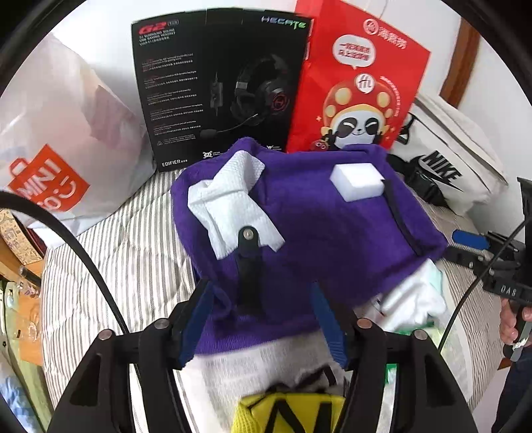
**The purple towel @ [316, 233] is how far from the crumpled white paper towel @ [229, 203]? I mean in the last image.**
A string stretched from the crumpled white paper towel @ [229, 203] to the purple towel @ [316, 233] would measure 10.9 centimetres.

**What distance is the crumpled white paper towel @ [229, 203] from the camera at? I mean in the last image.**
The estimated depth of the crumpled white paper towel @ [229, 203] from the camera is 20.5 centimetres.

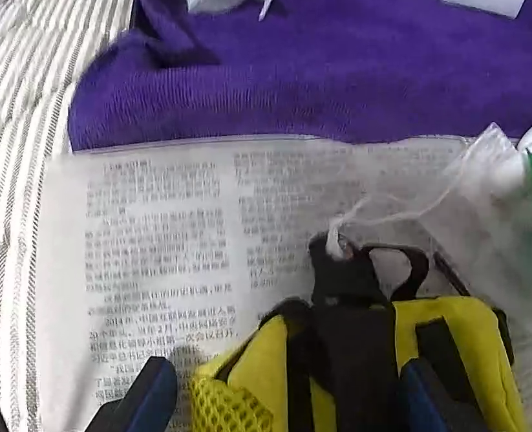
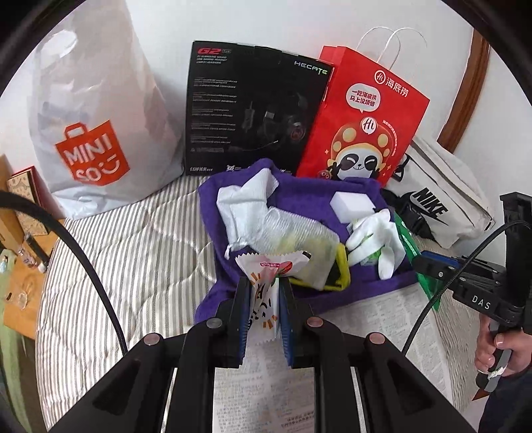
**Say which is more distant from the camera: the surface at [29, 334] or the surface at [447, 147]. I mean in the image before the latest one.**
Between the surface at [29, 334] and the surface at [447, 147], the object deeper in the scene is the surface at [447, 147].

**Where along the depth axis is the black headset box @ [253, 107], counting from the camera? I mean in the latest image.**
Looking through the camera, the black headset box @ [253, 107] is about 26.8 centimetres away.

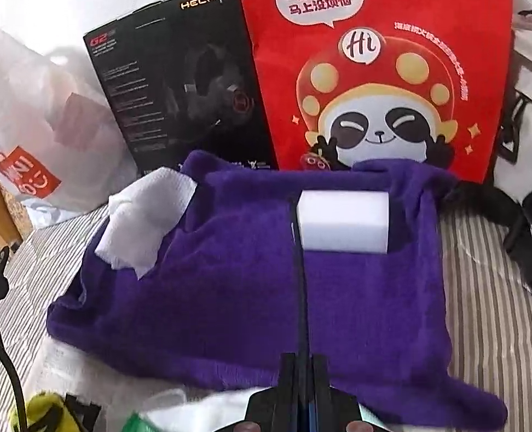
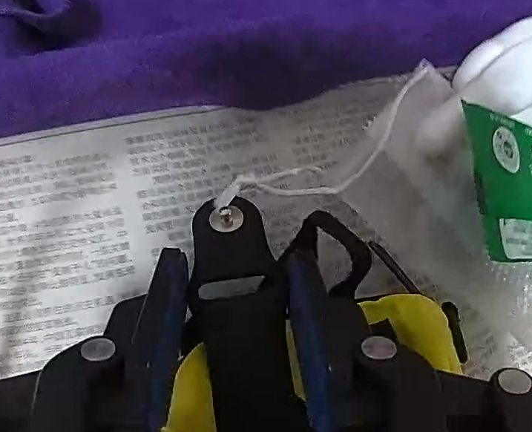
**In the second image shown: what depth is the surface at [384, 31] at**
The camera sees the surface at [384, 31] at a depth of 21.5 centimetres.

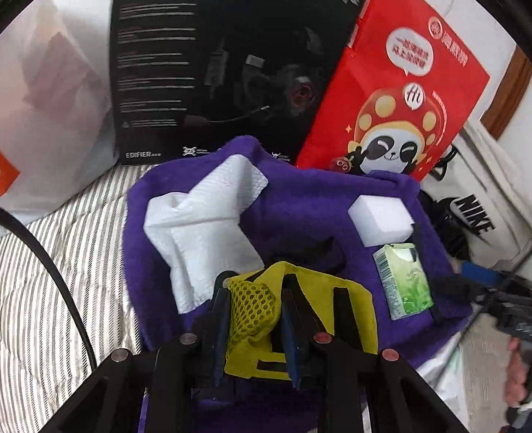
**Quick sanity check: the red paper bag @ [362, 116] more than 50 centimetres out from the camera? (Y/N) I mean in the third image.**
N

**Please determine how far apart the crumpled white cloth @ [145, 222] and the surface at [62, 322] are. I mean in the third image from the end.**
The distance of the crumpled white cloth @ [145, 222] from the surface at [62, 322] is about 13.0 centimetres.

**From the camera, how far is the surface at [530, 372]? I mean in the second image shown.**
Along the camera's viewing axis, the surface at [530, 372] is 11.9 centimetres out.

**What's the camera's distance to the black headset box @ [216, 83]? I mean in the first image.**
The z-distance from the camera to the black headset box @ [216, 83] is 19.7 centimetres.

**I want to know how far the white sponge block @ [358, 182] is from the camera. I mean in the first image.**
Measured from the camera, the white sponge block @ [358, 182] is 26.0 centimetres away.

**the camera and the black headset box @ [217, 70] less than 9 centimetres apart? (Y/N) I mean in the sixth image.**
N

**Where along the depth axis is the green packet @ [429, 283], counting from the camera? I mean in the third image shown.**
The green packet @ [429, 283] lies at roughly 16.6 centimetres from the camera.

